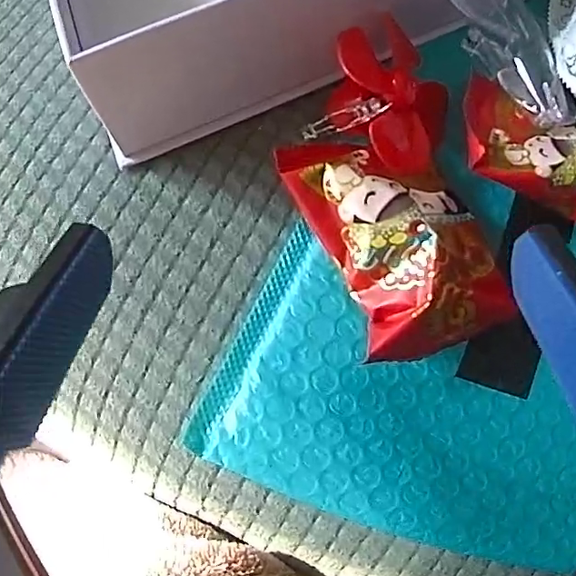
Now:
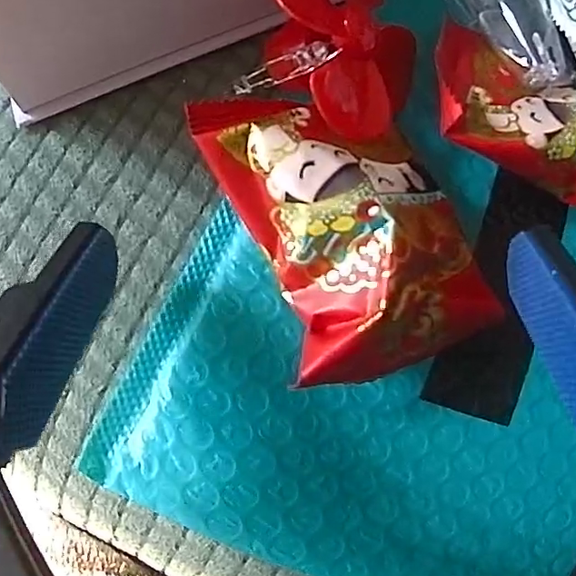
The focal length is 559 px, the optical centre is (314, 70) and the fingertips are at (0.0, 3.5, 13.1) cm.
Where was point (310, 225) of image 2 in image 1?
[373, 240]
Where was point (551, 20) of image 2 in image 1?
[555, 73]
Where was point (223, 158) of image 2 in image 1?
[304, 191]
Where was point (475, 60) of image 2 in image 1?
[495, 107]
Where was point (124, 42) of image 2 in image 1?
[210, 99]
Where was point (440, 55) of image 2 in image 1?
[467, 104]
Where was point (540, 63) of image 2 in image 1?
[547, 108]
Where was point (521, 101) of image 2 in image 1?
[532, 139]
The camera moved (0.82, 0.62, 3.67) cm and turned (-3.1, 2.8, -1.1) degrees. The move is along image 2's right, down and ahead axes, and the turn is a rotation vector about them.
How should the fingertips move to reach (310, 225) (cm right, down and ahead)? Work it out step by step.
In image 1: (373, 240)
Lens distortion: too large to triangulate
Estimated depth ≈ 11.1 cm
Right of the camera = (x - centre x) * depth / focal length = (310 - 314) * 11.1 / 559 = -0.1 cm
Down from the camera = (y - centre y) * depth / focal length = (225 - 70) * 11.1 / 559 = 3.1 cm
Offset = (right, down, depth) - fingertips = (-0.1, 3.1, 11.1) - (0.0, 3.5, 13.1) = (-0.1, -0.4, -2.0) cm
Between the fingers? yes
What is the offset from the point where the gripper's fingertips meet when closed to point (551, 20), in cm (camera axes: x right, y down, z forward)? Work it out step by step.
In image 1: (555, 73)
Lens distortion: too large to triangulate
Estimated depth ≈ 13.8 cm
Right of the camera ≈ 6.3 cm
Down from the camera ≈ -1.3 cm
Offset = (right, down, depth) - fingertips = (6.3, -1.3, 13.8) - (0.0, 3.5, 13.1) = (6.3, -4.8, 0.7) cm
Between the fingers? no
